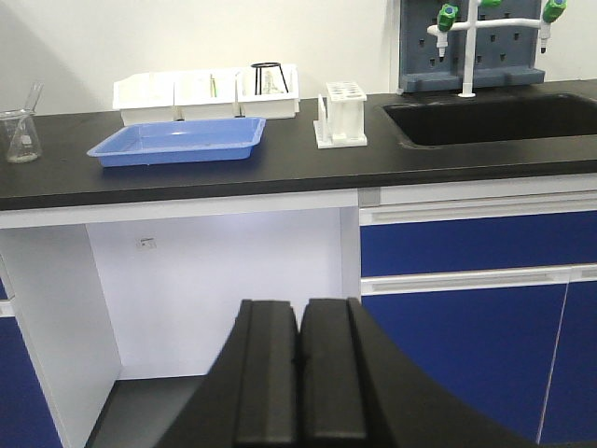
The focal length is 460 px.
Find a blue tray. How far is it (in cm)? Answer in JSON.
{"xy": [144, 140], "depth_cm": 109.1}
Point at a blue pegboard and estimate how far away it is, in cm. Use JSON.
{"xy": [505, 63], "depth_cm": 136.9}
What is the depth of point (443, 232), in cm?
82.8
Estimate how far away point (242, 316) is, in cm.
10.6
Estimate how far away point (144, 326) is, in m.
1.32
